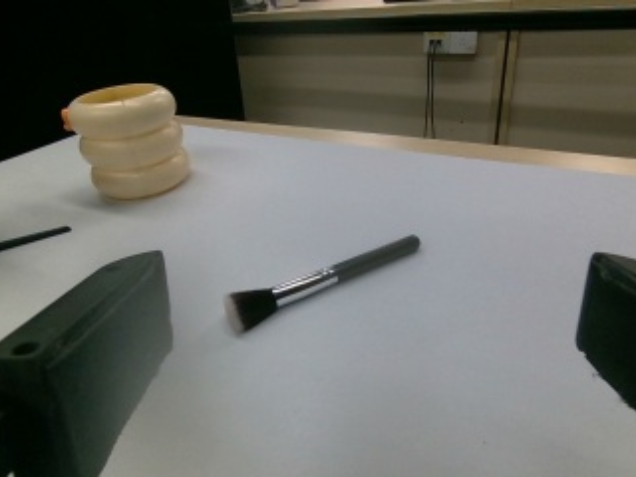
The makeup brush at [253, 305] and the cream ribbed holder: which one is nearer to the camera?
makeup brush
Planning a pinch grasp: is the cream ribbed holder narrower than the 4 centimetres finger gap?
no
